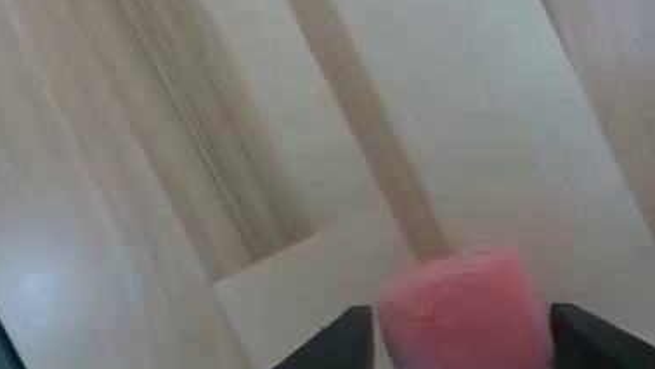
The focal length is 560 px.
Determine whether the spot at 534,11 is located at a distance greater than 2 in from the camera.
yep
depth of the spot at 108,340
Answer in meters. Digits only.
0.142
